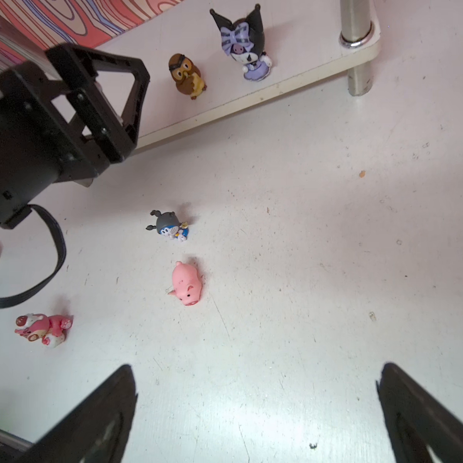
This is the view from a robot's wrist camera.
i want the pink pig at (x=187, y=283) where the grey figurine at (x=174, y=228) is. how far left/right, up/down and forward/back in camera terms? Give it in mm. Positive means right and up and forward.
(-23, 61, 24)
Using the wrist camera's axes, express the position of the grey figurine at (x=174, y=228) relative to the brown figurine at (x=184, y=71) as left/right, up/down and forward/back distances. Give it in mm. Use signs: + is right and up and forward.
(-25, -163, 43)
Is the pink pig too wide to fit in a gripper that opens to 10 mm?
yes
